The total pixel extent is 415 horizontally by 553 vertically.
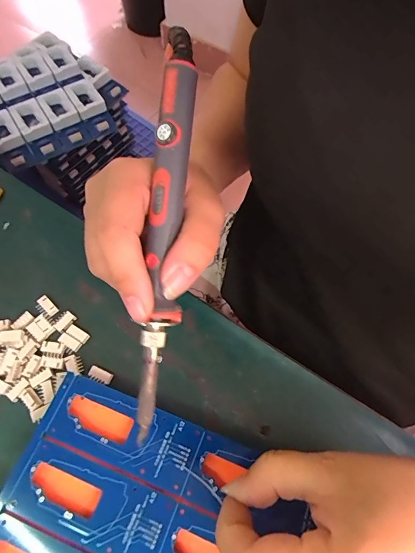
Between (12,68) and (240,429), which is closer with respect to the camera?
(240,429)

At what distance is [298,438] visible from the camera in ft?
0.797

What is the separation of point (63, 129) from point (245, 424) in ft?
1.549

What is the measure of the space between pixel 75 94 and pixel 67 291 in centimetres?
38.7

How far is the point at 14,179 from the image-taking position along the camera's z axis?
12.88 inches

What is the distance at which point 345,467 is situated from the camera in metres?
0.165

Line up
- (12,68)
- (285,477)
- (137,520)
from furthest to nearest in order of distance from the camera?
1. (12,68)
2. (137,520)
3. (285,477)

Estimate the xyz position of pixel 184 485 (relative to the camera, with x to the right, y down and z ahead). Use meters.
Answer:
(-0.013, 0.120, 0.208)

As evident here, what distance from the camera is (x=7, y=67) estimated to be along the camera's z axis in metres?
0.554

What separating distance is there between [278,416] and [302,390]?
1.01 inches

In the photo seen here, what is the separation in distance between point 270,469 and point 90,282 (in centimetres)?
18.7

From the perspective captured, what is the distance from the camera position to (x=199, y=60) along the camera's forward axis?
4.730 ft

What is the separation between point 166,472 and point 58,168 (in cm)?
52.9

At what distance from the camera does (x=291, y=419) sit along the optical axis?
0.249 m

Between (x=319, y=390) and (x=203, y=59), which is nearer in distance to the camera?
(x=319, y=390)

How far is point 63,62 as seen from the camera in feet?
1.873

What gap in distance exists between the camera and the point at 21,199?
314 millimetres

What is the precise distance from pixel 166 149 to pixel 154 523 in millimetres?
200

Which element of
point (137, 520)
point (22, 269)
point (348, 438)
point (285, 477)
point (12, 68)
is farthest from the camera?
point (12, 68)

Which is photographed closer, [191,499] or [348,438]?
[191,499]

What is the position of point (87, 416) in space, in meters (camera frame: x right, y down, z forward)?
(-0.074, 0.086, 0.223)

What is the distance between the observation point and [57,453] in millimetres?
214

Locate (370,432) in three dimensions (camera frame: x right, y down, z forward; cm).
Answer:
(10.9, 10.4, 24.3)
